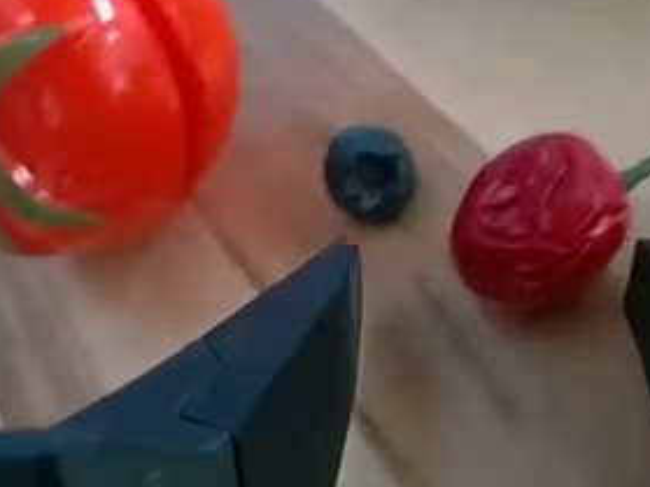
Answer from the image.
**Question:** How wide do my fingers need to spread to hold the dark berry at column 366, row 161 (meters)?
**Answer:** About 0.015 m

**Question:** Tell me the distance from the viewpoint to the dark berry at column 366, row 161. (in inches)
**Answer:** About 4.8 in

